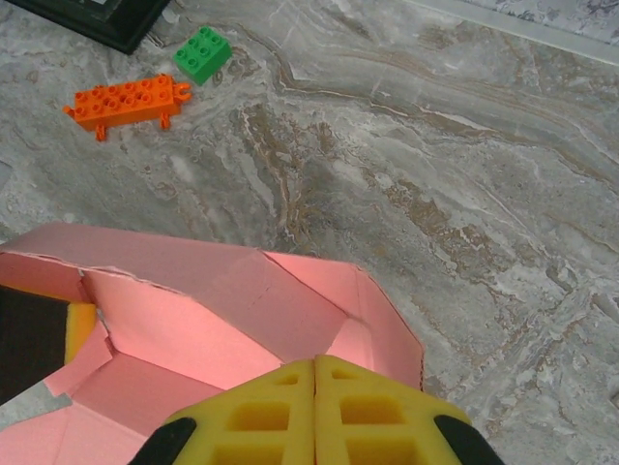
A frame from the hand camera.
Prompt: the orange brick near (x=124, y=102) vs the spot at pixel (x=520, y=436), which is further away
Response: orange brick near (x=124, y=102)

Prompt: How far away does the spot at pixel (x=447, y=407) sit from the point where this was shot? Give it in inches.
Response: 2.6

Prompt: what depth is the green brick near (x=201, y=53) at
Give it in inches.
Response: 14.1

Prompt: what is distance of the spot at pixel (x=295, y=294) to the camera
Give it in inches.
Response: 5.8

Prompt: The spot at pixel (x=427, y=159) — depth? Give it in inches.
Response: 13.5

Prompt: How far back from the lens is the spot at pixel (x=452, y=418)? Give it in inches.
Response: 2.5

